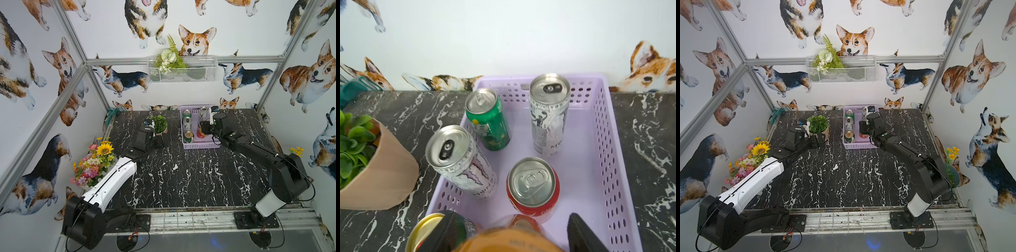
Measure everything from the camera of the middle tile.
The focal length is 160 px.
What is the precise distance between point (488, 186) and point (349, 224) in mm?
305

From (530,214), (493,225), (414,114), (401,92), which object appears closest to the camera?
(530,214)

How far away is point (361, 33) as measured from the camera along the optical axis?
0.447m

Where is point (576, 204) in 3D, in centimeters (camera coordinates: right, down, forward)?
(11.3, 12.0, 26.3)

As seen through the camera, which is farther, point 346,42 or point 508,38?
point 346,42

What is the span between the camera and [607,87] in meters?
0.280

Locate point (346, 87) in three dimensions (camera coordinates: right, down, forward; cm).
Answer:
(-55.1, -12.2, 57.2)

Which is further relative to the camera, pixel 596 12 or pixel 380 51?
pixel 380 51

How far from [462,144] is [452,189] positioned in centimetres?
11.5

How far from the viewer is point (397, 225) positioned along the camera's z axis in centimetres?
31.0

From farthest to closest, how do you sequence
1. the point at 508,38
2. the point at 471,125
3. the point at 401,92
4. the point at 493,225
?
the point at 401,92
the point at 508,38
the point at 471,125
the point at 493,225

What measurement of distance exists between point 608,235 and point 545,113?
18.4 centimetres

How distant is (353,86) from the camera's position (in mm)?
585

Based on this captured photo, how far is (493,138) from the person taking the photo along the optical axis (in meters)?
0.310

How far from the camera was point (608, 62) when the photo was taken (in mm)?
355

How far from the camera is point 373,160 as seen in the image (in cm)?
25.1

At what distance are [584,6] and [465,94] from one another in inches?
13.48

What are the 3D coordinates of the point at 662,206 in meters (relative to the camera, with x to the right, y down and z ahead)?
(0.236, 0.114, 0.240)

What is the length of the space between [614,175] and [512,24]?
31.8 cm

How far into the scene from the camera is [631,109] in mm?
343

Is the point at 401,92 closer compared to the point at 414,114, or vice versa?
the point at 414,114

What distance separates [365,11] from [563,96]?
49.7 centimetres

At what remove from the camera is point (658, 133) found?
11.93 inches
